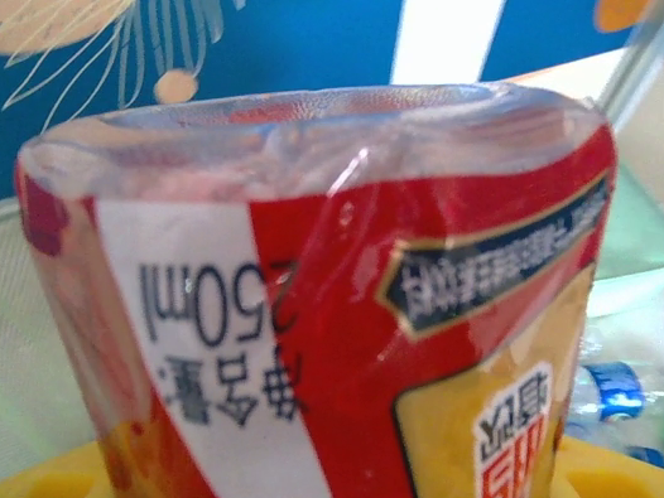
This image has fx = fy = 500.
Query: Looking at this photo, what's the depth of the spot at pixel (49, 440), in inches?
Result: 14.6 in.
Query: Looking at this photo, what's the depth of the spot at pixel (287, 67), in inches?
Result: 18.6 in.
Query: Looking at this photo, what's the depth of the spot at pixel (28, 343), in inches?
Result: 12.4 in.
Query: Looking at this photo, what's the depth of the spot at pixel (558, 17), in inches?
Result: 23.0 in.
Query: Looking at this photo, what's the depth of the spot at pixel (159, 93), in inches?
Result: 17.1 in.
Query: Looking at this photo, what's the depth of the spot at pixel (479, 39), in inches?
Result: 21.8 in.
